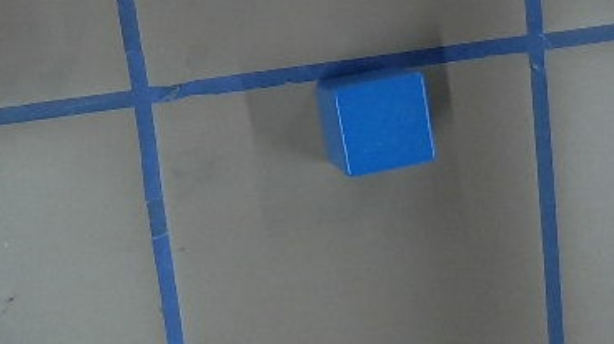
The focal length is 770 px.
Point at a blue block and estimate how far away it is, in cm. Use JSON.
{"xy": [373, 113], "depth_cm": 40.8}
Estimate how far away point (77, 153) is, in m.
0.45
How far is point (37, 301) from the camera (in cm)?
45.8
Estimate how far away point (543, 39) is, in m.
0.46
